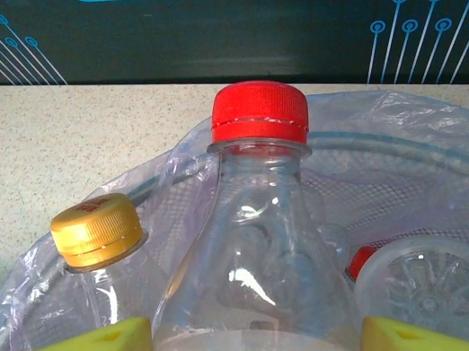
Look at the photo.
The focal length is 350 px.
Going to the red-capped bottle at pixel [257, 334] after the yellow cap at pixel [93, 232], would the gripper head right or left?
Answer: right
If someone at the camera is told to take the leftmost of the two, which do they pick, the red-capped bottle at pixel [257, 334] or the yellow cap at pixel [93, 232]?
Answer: the yellow cap
